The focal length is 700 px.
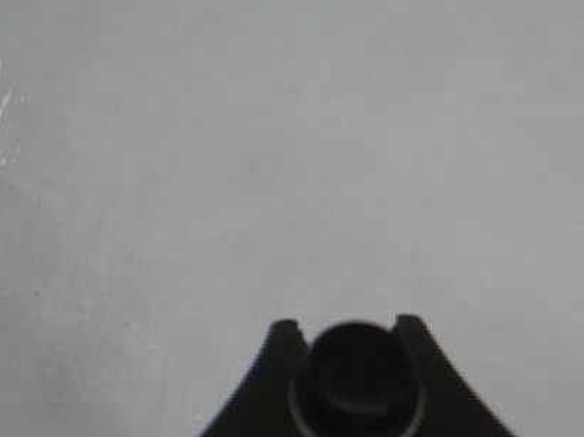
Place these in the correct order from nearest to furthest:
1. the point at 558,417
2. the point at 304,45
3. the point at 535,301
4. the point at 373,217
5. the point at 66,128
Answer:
the point at 558,417
the point at 535,301
the point at 373,217
the point at 304,45
the point at 66,128

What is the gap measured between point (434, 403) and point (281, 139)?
0.27 m

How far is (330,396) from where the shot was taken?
81mm

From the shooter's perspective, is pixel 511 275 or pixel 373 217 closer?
pixel 511 275

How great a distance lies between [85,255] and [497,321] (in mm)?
204

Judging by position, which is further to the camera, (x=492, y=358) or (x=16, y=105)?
(x=16, y=105)

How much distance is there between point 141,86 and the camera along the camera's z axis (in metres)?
0.40

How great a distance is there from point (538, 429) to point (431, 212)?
9.6cm

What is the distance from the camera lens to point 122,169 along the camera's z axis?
0.38 metres

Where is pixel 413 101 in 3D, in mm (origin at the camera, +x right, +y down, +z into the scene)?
(58, -56, 328)

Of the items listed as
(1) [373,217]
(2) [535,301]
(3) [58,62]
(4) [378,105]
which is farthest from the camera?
(3) [58,62]

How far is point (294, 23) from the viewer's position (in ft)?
1.25

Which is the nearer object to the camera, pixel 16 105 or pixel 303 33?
pixel 303 33

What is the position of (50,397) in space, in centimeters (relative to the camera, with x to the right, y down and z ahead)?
(-10.6, 7.9, 32.7)

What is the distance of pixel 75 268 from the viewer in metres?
0.36

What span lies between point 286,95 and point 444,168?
3.86 inches

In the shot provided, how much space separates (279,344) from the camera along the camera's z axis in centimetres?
10.4

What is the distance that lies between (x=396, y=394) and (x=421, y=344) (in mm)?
26

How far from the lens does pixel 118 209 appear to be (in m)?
0.36

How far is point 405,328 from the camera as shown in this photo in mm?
114

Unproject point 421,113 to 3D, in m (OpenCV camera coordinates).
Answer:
(0.060, -0.049, 0.323)

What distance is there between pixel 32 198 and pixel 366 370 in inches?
13.68

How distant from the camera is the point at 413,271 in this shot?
28.9 centimetres
